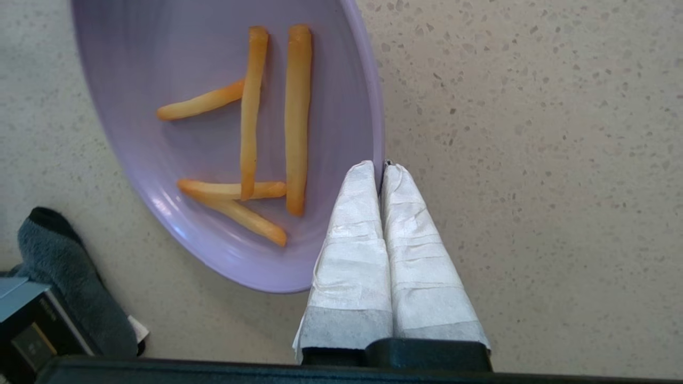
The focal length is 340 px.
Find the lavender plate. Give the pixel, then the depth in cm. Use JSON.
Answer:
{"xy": [202, 64], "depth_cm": 20.2}

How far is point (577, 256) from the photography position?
0.217 m

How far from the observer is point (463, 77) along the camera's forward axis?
0.181 meters

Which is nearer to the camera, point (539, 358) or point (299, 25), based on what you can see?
point (299, 25)

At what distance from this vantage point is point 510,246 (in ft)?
0.727

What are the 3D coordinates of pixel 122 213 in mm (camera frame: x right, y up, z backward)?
(-167, -14, -261)

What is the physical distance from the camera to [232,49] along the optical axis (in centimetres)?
19.4

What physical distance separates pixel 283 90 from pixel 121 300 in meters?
0.258

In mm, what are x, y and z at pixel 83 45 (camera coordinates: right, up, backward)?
(-149, 87, -196)

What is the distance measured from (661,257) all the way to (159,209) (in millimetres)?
321

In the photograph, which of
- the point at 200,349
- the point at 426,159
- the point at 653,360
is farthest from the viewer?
the point at 200,349

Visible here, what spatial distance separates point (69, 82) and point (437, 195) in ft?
0.812

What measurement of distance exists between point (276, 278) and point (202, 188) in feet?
0.247

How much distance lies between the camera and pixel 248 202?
227 mm

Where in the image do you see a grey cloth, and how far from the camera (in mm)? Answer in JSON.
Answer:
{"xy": [69, 277], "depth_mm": 277}

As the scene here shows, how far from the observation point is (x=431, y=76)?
0.602ft

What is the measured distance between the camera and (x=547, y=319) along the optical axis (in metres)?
0.243

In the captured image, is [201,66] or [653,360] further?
[653,360]

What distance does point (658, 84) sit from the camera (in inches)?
6.59
